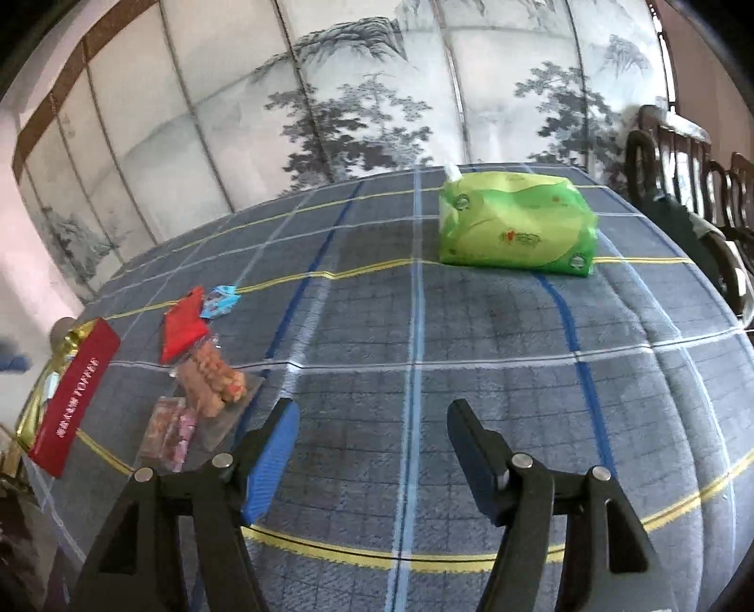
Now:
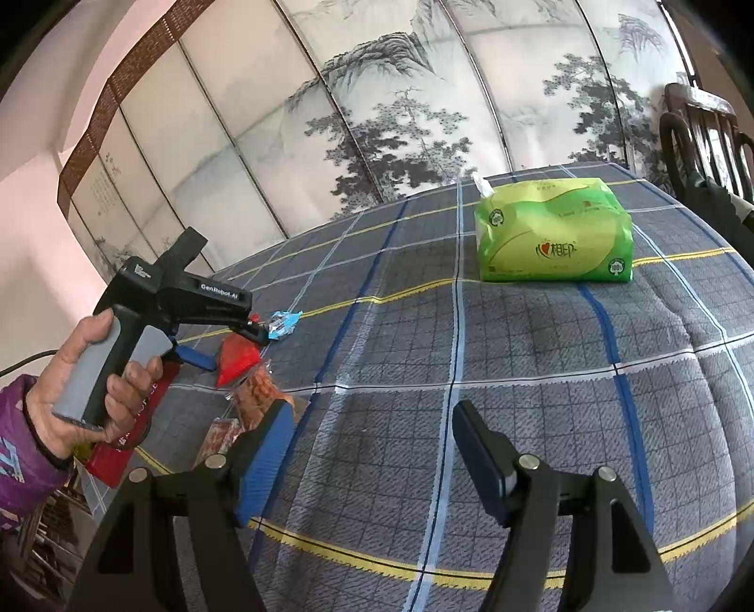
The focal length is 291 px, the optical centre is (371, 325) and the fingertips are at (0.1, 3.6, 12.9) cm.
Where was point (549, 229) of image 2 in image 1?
[515, 219]
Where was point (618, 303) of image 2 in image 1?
[577, 296]
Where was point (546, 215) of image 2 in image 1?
[513, 206]
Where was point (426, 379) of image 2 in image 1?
[385, 358]
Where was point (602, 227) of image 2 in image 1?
[568, 223]
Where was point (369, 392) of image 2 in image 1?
[325, 372]
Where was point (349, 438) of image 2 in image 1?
[306, 419]
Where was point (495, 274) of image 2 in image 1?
[455, 257]
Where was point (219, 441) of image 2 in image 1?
[166, 422]
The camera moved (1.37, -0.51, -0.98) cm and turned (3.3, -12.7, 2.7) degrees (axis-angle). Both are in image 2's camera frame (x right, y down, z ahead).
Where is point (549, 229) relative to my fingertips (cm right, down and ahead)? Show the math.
Match in image 1: (515, 219)
Lens distortion: too large to triangulate
Depth by eye ~ 17.5 cm
Right of the camera ~ 13.0 cm
Down from the camera ~ -7.0 cm
From the fingertips = (right, down, depth) - fingertips = (13.0, -7.0, 17.5) - (0.1, 3.6, 12.9) = (12.9, -10.6, 4.6) cm
Would the fingertips close on that exact spot? no
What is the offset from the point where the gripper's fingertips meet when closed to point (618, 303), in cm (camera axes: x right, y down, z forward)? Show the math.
Match in image 1: (577, 296)
Lens distortion: too large to triangulate
Depth by eye ~ 15.1 cm
Right of the camera ~ 17.7 cm
Down from the camera ~ -1.5 cm
From the fingertips = (right, down, depth) - fingertips = (17.7, -1.5, 15.1) - (0.1, 3.6, 12.9) = (17.6, -5.1, 2.2) cm
Would the fingertips close on that exact spot? no
